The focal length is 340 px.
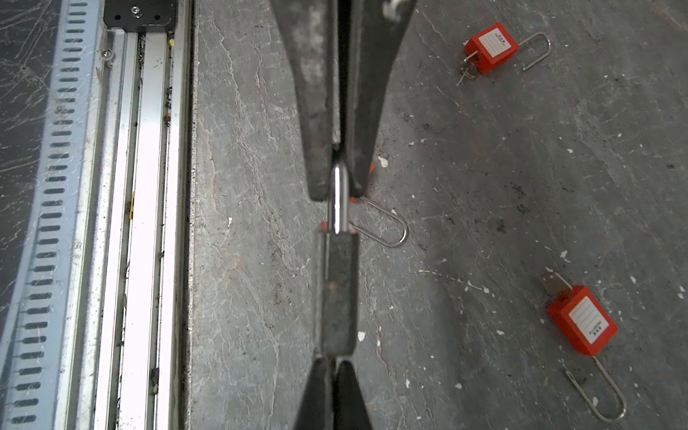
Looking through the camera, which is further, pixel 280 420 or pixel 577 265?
pixel 577 265

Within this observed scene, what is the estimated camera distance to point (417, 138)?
14.31 inches

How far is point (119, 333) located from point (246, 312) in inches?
4.32

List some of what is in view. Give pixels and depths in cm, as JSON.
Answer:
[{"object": "black padlock", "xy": [338, 293], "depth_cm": 8.5}]

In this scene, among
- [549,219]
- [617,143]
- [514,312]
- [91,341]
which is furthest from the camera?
[617,143]

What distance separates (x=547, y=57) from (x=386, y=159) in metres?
0.25

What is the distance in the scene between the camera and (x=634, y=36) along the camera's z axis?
43.0 cm

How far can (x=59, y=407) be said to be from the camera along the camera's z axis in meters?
0.28

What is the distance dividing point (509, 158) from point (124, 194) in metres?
0.40

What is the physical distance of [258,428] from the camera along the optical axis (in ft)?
0.97

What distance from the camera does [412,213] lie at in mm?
347

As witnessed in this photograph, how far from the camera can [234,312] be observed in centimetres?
30.9

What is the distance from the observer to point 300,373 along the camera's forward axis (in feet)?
1.01

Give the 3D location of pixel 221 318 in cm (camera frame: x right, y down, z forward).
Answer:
(-11.0, 8.5, 30.7)

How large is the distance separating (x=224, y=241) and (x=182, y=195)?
0.06 meters

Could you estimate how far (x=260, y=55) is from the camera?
357 mm

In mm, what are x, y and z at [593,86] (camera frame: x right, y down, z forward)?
(301, -147, 407)

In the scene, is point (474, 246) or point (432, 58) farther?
point (432, 58)
